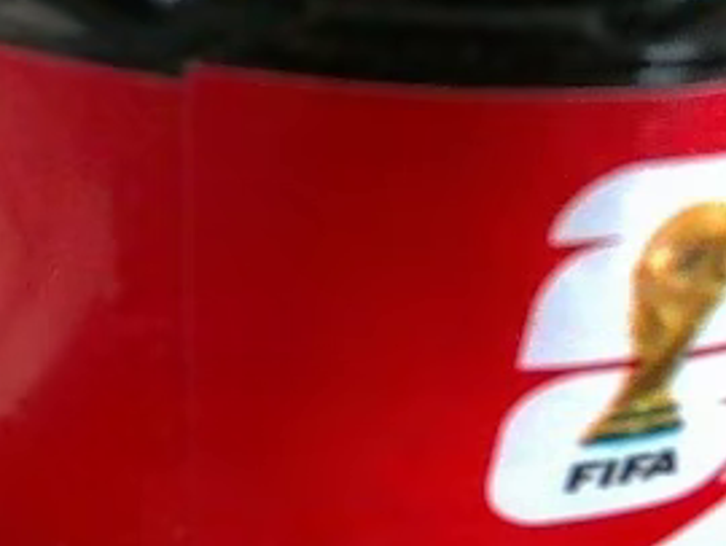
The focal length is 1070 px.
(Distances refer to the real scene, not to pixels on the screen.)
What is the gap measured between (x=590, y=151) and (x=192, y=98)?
0.59 inches

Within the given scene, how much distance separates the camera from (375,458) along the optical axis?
0.050 m

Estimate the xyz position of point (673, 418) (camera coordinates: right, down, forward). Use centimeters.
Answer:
(1.4, 0.7, 5.3)

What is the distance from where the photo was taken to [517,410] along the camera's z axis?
0.162 feet

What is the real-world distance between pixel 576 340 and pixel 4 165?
0.084 ft

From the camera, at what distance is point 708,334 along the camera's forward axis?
50mm

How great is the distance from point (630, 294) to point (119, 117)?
2.3 cm

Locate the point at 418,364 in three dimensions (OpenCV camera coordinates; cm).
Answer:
(0.2, 0.4, 4.7)

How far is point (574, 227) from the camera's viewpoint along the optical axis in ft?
0.144

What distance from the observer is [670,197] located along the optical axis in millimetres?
44

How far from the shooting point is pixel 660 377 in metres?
0.051

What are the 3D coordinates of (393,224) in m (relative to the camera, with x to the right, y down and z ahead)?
(0.001, -0.002, 0.043)

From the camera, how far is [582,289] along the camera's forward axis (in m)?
0.046

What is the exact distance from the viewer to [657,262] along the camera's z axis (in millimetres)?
46

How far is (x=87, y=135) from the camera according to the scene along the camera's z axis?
0.042m
